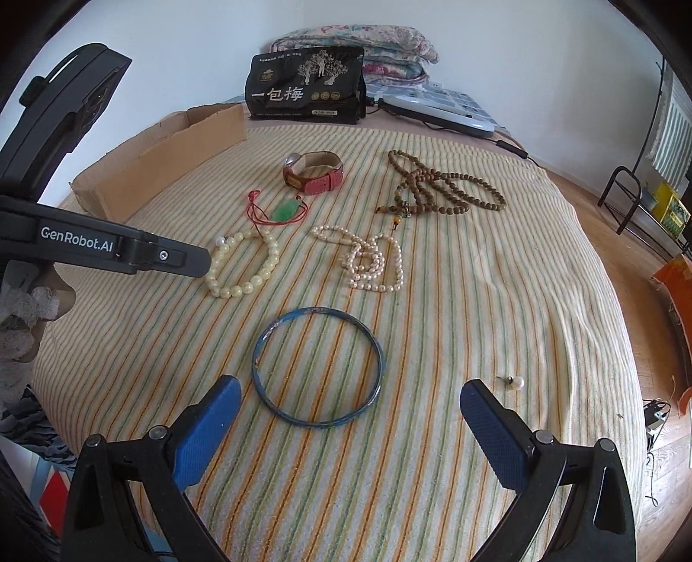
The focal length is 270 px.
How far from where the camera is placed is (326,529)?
0.283 ft

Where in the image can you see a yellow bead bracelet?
(246, 268)

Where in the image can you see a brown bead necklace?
(440, 185)

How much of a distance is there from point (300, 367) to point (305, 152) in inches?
10.81

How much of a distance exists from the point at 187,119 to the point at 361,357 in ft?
1.700

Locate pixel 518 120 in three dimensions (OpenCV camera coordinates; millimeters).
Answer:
(1075, -1134, 1129)

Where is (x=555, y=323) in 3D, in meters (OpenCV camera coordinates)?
(0.153, 0.017, 0.153)

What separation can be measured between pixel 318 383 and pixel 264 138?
1.230 feet

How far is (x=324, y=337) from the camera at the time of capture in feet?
0.483

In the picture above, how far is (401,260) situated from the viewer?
183 millimetres

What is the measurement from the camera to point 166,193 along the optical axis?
244mm

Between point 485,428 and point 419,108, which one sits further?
point 419,108

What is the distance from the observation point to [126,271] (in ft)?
0.246

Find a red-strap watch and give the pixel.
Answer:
(313,172)

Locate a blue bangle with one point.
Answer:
[318, 367]

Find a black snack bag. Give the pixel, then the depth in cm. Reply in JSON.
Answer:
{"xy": [305, 87], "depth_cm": 36.4}

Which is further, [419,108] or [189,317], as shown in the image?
[419,108]

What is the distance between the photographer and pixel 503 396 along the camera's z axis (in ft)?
0.416

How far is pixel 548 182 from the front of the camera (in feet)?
1.021

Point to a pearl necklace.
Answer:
(368, 259)

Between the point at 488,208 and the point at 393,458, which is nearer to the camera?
the point at 393,458

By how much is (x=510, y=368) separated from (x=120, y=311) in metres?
0.277

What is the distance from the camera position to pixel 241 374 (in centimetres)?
13.2
